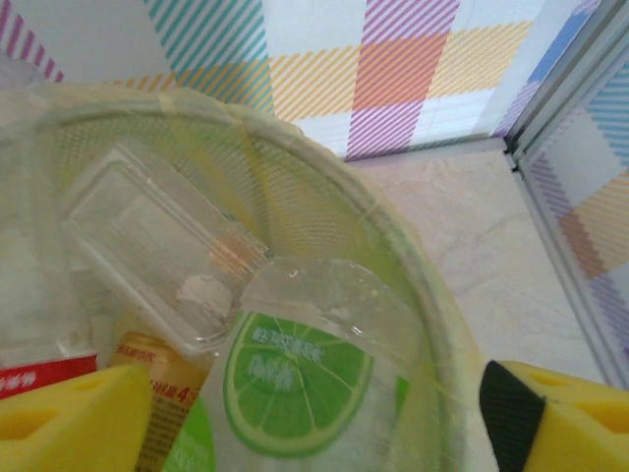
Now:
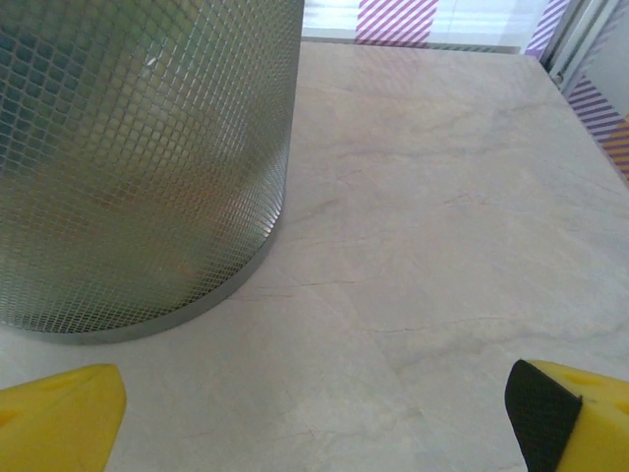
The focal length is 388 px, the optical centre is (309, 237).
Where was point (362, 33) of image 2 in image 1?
[352, 150]
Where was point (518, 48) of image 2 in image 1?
[488, 132]
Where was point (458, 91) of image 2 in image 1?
[442, 217]
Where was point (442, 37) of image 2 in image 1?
[423, 137]
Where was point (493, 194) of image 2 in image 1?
[476, 336]
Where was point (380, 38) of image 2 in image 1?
[368, 151]
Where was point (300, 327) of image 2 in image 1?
out of view
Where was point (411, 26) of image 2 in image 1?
[395, 139]
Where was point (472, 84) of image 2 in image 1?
[452, 203]
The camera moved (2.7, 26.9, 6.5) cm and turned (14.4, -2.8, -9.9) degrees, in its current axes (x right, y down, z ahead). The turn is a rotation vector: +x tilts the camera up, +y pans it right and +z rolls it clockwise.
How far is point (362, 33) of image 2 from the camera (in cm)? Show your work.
In image 1: (352, 150)
Lens distortion: small
With the camera's turn undone = (352, 150) rotated by (-14.4, 2.8, 9.9) degrees = (376, 258)
Disparity in y = 258 − 33 = 225 px
Pixels from centre = 258 − 237 = 21 px
Depth = (focal length × move down − pixels from centre × move ahead) / disparity = (388 × 26.9 − 21 × 6.5) / 225 = (10437.2 − 136.5) / 225 = 10300.7 / 225 = 45.8 cm
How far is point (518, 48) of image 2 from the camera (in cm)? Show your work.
In image 1: (488, 132)
Lens distortion: small
With the camera's turn undone = (488, 132) rotated by (-14.4, 2.8, 9.9) degrees = (514, 264)
Disparity in y = 264 − 48 = 216 px
Pixels from centre = 264 − 237 = 27 px
Depth = (focal length × move down − pixels from centre × move ahead) / disparity = (388 × 26.9 − 27 × 6.5) / 216 = (10437.2 − 175.5) / 216 = 10261.7 / 216 = 47.5 cm
